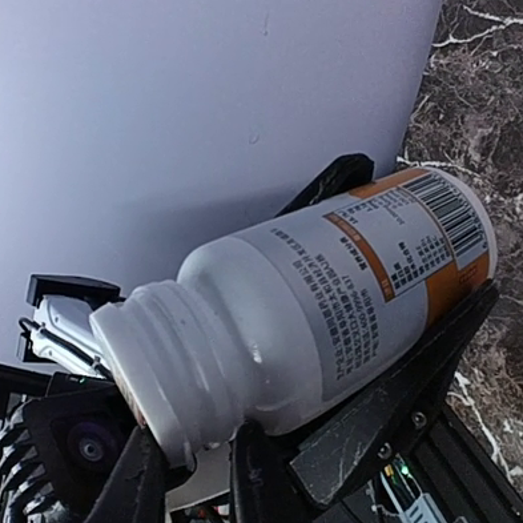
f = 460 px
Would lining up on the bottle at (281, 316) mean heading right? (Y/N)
Y.

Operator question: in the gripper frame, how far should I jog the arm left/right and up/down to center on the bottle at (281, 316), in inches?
Right 0.7in and up 1.0in.

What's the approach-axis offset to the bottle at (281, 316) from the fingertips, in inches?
0.6in.

